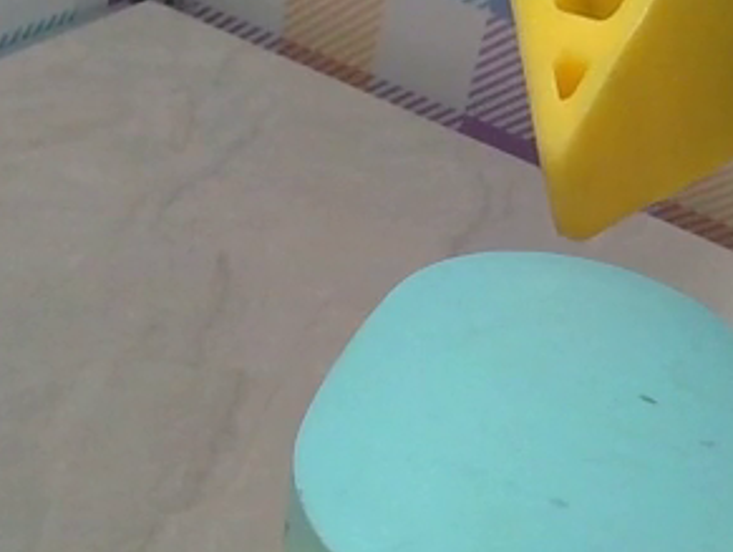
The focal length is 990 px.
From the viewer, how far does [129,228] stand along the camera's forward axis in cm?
59.6

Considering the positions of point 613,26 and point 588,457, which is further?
point 613,26

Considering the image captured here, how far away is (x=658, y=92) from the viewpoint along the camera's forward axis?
0.13 metres

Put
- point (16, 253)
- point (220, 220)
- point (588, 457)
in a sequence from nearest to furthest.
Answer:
point (588, 457), point (16, 253), point (220, 220)

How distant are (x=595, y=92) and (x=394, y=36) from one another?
0.71 meters

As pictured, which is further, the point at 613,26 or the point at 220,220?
the point at 220,220

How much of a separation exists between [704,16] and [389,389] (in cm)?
8.0

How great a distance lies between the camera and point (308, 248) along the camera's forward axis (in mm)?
607

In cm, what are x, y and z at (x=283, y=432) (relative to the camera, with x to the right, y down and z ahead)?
(-3.9, 7.5, 48.7)

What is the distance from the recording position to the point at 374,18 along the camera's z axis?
0.81 meters

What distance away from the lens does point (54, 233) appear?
1.915 feet

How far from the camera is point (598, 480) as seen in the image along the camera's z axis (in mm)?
72

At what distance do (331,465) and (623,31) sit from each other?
0.238 feet

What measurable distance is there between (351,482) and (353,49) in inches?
30.97

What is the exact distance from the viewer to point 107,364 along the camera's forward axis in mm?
508

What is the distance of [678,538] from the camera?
2.68 inches

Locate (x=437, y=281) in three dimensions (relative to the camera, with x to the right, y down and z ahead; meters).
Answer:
(0.007, 0.000, 0.096)
